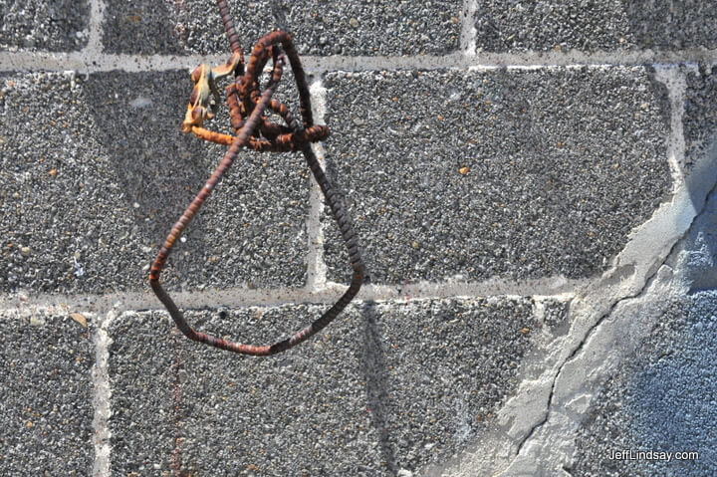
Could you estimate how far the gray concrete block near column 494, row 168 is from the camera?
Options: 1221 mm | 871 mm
871 mm
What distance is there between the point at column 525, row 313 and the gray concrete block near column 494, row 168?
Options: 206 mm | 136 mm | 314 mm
136 mm
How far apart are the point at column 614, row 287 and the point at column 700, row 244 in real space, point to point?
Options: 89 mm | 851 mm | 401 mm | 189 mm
89 mm
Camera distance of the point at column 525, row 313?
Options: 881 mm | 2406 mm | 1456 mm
881 mm
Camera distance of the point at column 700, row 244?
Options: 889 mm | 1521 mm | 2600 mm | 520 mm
889 mm
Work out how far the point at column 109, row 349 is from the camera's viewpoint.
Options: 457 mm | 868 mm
868 mm
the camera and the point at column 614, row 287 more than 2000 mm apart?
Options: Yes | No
No
